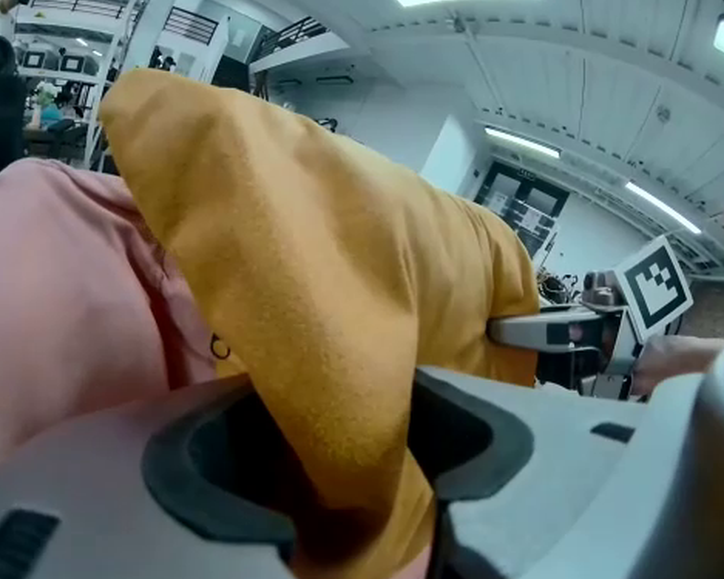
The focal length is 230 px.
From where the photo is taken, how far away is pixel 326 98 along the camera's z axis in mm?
4033

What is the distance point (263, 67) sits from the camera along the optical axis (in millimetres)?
3858

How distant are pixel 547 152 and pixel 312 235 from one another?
4.004 m

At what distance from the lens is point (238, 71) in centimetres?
414.8

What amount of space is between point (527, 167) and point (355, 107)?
355.5cm

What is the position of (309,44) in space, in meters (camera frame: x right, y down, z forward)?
(-0.845, -4.343, 2.734)

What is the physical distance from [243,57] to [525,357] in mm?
9008

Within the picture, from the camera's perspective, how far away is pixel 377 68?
294.1 centimetres

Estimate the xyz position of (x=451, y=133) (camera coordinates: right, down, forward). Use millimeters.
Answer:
(1462, -2399, 3077)

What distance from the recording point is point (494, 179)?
14.759ft

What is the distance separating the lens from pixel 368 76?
3.355m

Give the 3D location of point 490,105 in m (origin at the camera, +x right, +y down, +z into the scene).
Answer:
(2.086, -2.782, 2.757)

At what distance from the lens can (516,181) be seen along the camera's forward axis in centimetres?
423.6

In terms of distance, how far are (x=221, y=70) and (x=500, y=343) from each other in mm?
7330

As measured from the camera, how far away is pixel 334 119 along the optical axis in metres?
3.689

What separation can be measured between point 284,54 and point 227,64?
2312mm

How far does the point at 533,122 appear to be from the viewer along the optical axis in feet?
8.374

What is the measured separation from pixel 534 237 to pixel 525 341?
544.1 cm
